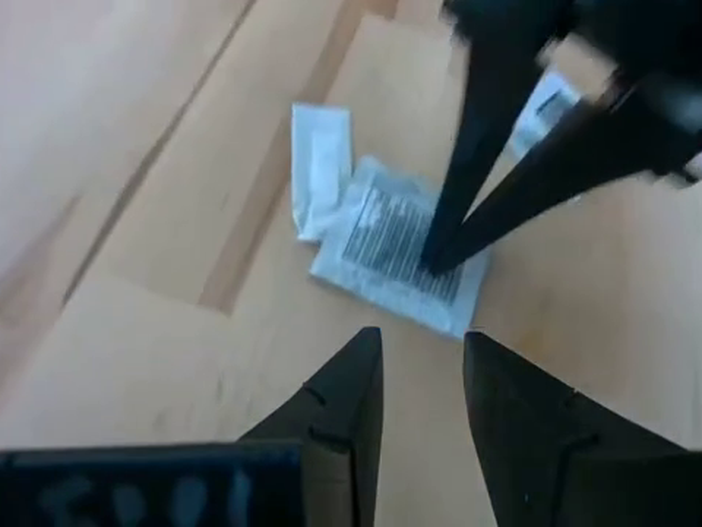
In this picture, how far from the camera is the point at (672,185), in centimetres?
Roughly 20.6 cm from the viewpoint.

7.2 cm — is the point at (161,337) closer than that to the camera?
No

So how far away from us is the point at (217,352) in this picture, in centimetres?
14.1 cm.

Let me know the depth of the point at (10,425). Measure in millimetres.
The camera is 124 mm from the point at (10,425).

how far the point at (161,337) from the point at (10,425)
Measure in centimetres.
About 4.0 cm.

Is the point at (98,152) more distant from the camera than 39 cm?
No

